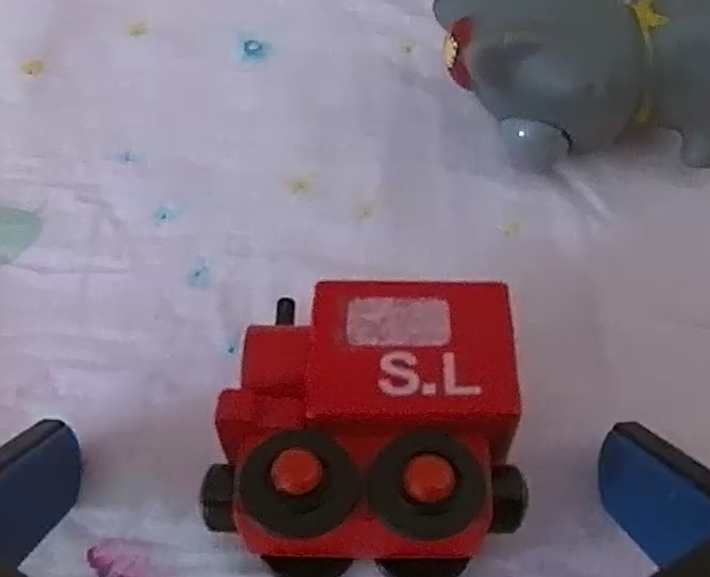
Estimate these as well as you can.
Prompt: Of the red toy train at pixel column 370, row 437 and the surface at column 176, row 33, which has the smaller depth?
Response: the red toy train at pixel column 370, row 437

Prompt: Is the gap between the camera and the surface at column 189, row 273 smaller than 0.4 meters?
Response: yes

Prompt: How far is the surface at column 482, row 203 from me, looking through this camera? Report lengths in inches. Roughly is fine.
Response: 7 inches

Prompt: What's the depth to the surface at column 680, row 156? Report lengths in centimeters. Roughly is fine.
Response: 20 centimeters

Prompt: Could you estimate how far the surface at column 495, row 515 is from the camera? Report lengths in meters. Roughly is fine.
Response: 0.13 meters

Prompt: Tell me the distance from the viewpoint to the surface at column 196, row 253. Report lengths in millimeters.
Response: 178 millimeters

